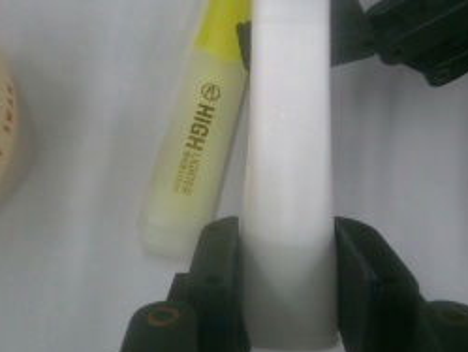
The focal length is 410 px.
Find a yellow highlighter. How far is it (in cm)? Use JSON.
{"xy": [200, 142], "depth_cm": 15.1}
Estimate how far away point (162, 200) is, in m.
0.14
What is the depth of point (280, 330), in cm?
8.4
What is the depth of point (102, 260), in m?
0.15
